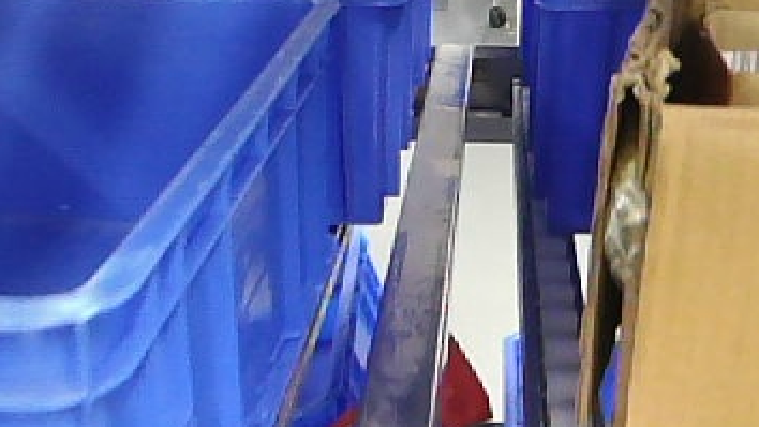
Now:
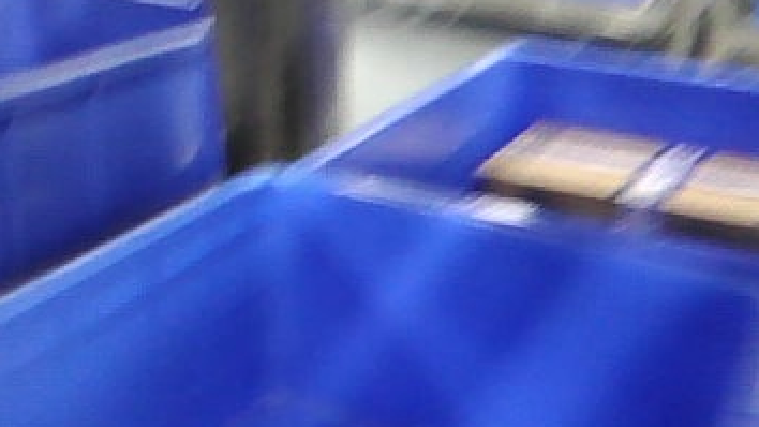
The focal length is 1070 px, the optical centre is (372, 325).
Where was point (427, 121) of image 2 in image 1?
out of view
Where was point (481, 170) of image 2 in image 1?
hidden
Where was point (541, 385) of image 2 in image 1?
[156, 140]
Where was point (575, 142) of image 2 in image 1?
out of view
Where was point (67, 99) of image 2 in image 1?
out of view
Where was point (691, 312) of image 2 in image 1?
[259, 36]
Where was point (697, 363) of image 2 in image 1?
hidden
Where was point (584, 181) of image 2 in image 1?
hidden
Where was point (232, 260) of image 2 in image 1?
out of view
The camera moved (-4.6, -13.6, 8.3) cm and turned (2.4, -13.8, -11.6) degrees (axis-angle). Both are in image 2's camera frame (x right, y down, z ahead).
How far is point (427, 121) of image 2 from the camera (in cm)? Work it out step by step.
Match in image 1: out of view, so can't triangulate
Depth ~ 87.3 cm
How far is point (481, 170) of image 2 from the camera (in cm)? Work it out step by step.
Match in image 1: hidden, so can't triangulate
Depth ~ 98.1 cm
